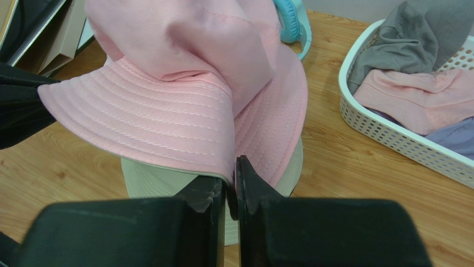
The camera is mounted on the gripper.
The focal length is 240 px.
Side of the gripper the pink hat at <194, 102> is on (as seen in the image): left
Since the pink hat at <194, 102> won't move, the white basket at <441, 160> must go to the left in the image to meet it.
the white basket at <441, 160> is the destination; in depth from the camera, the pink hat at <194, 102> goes farther
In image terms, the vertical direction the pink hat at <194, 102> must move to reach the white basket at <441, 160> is down.
